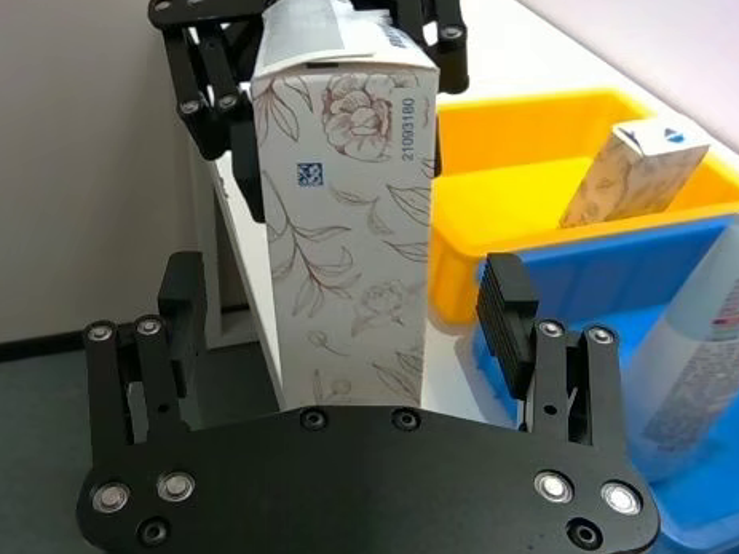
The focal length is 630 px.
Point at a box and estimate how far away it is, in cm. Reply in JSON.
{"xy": [648, 157], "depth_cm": 41.2}
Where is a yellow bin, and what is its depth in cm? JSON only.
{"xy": [517, 154], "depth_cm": 58.2}
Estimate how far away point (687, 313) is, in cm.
27.5
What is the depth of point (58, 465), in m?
1.126
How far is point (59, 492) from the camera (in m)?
1.085
